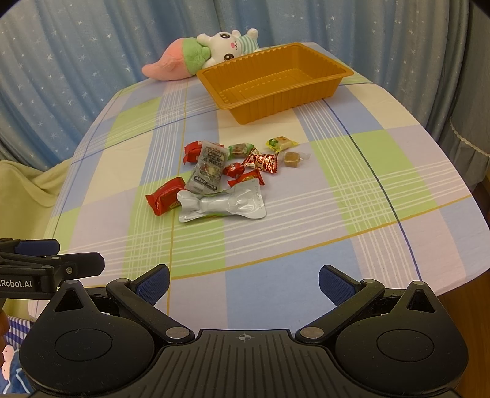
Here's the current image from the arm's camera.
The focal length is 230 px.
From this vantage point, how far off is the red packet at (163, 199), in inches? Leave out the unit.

11.9

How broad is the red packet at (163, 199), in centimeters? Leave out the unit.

3.6

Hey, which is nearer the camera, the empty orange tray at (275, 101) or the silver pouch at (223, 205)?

silver pouch

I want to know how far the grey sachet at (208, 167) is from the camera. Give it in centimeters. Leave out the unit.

31.6

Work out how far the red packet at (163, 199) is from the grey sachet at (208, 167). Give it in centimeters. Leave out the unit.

7.6

